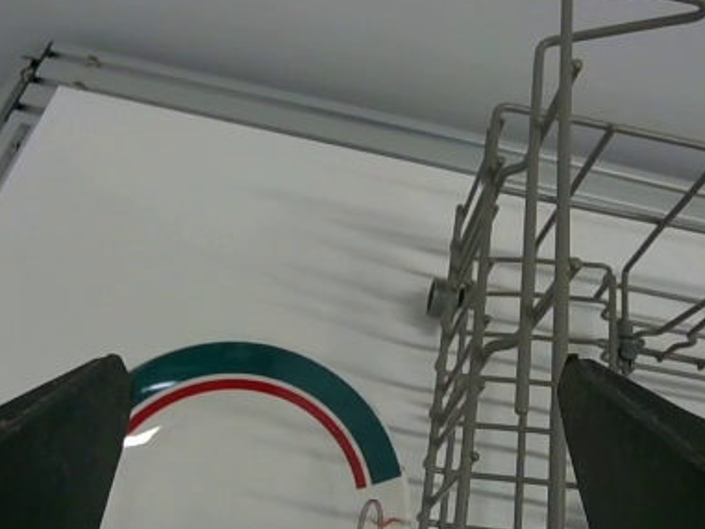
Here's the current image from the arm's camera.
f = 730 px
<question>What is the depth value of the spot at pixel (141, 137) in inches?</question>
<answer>roughly 21.5 inches</answer>
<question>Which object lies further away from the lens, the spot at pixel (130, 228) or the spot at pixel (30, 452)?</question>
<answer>the spot at pixel (130, 228)</answer>
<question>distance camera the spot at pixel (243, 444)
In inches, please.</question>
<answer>roughly 16.8 inches</answer>
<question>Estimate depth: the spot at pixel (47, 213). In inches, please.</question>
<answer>roughly 19.8 inches</answer>
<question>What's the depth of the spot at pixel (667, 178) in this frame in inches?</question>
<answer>roughly 22.7 inches</answer>
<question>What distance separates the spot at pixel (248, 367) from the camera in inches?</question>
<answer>roughly 17.5 inches</answer>
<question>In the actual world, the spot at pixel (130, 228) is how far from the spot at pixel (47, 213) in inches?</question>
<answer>roughly 2.3 inches</answer>
